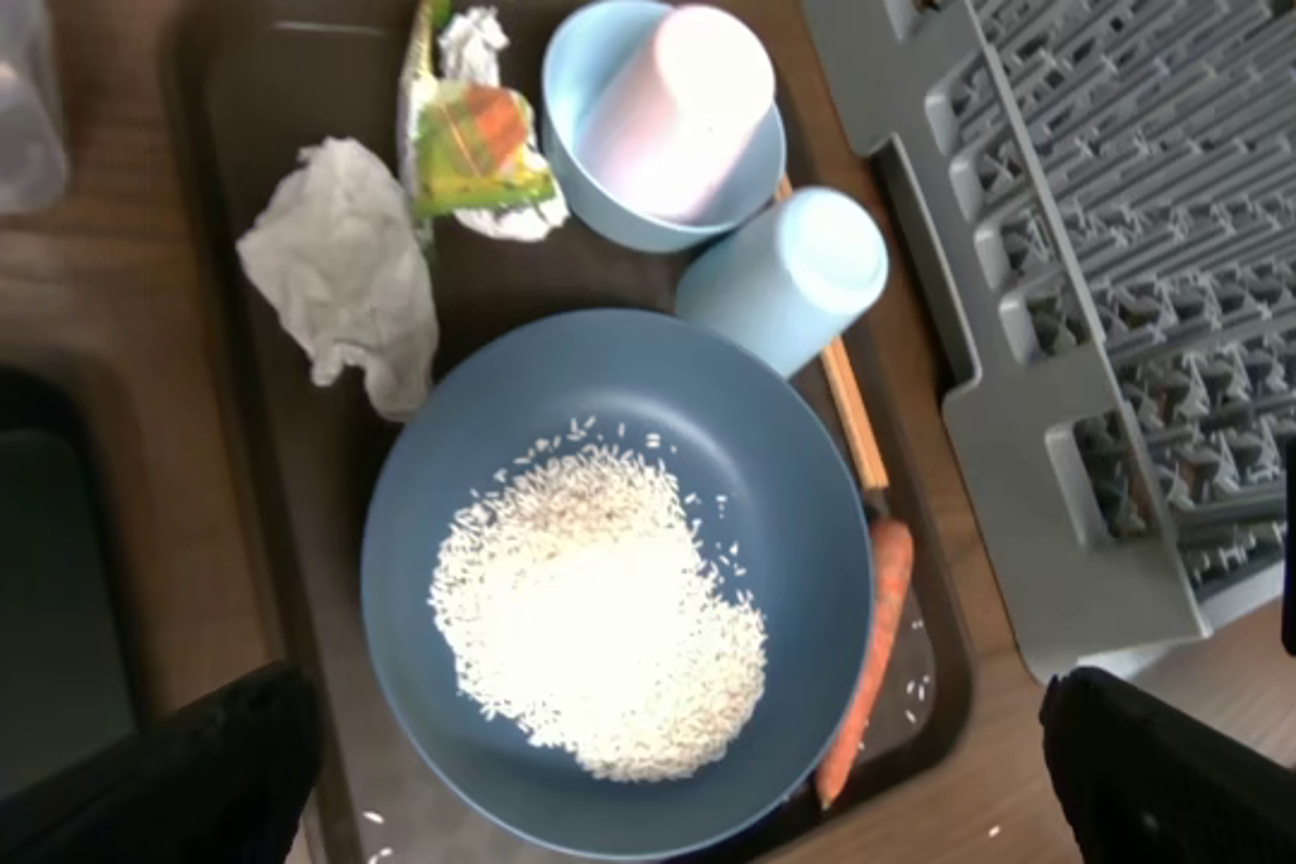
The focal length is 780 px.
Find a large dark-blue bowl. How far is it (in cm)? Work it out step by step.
Location: (615, 363)
Edge pixels: (372, 503), (857, 664)
Size in pixels = sqrt((857 - 372)**2 + (664 - 503)**2) = 511 px
Real size ~ 19.8 cm
Depth = focal length * real size / size in pixels = 780 * 19.8 / 511 = 30.2 cm
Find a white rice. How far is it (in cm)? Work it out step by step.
Location: (598, 637)
Edge pixels: (506, 485), (688, 773)
Size in pixels = sqrt((688 - 506)**2 + (773 - 485)**2) = 341 px
Real size ~ 13.7 cm
Depth = focal length * real size / size in pixels = 780 * 13.7 / 341 = 31.3 cm
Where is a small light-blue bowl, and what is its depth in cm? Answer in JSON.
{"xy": [598, 37], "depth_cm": 35.3}
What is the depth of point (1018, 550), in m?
0.411
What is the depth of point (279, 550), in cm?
28.3
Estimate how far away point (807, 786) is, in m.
0.343
